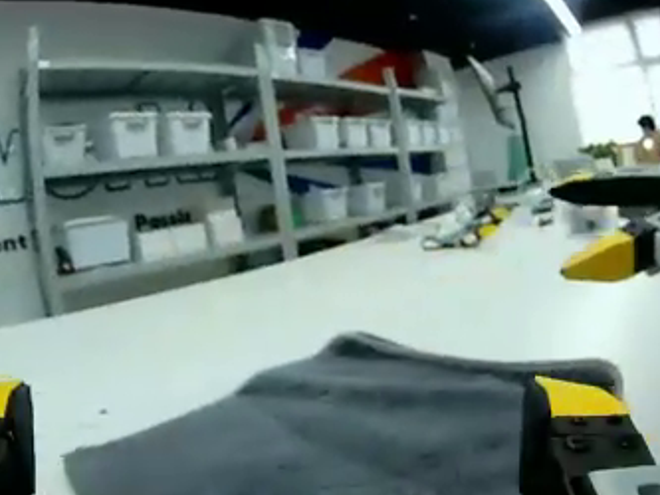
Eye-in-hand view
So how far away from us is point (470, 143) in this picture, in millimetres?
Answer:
Maybe 5529 millimetres.
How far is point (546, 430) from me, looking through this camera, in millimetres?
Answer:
Roughly 85 millimetres.
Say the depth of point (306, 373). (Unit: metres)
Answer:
Roughly 0.434 metres.
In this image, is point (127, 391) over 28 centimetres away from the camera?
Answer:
yes
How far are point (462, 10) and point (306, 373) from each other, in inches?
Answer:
They're about 191.4 inches apart.
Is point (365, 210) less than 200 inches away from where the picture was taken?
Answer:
yes
